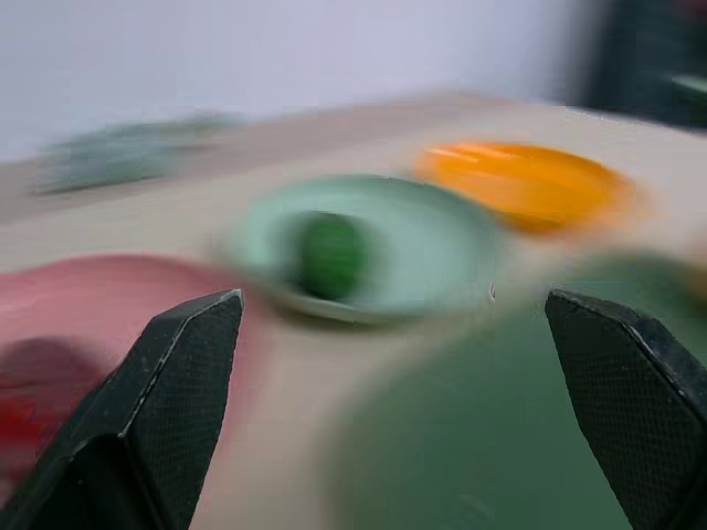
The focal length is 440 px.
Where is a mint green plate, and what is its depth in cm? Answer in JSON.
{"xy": [435, 256], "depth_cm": 31.4}
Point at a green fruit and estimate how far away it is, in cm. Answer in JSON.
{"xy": [333, 240], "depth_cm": 24.1}
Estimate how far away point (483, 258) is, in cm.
30.3
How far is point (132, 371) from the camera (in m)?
0.064
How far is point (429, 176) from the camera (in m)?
0.437
